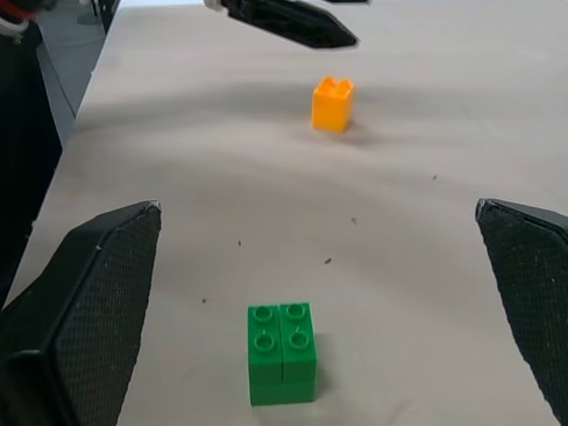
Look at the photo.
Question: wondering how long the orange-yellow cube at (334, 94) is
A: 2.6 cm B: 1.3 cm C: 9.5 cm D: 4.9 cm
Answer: D

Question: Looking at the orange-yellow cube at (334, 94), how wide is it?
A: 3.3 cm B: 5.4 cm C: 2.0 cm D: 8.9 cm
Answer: A

